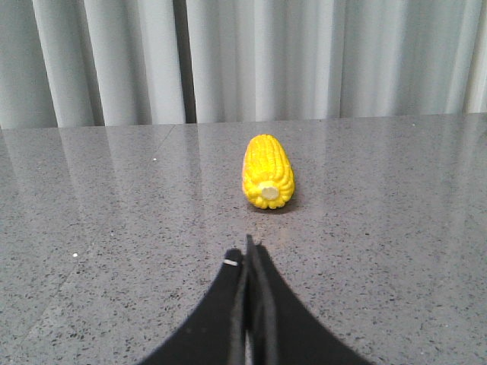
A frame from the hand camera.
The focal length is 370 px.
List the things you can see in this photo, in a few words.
Yellow corn-like object, speckled surface, pale vertical panels, dark gripper
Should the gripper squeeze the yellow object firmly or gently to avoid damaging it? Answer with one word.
Gently
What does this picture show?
A yellow object that looks like a toy ear of corn lies on a speckled grey surface in front of pale vertical panels, with a dark gripper at the bottom edge.
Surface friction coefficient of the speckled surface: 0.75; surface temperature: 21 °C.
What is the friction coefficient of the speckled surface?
The friction coefficient of the speckled surface is 0.75.
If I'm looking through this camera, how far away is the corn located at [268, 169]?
35.4 cm
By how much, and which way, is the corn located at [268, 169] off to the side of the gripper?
2.1 cm right
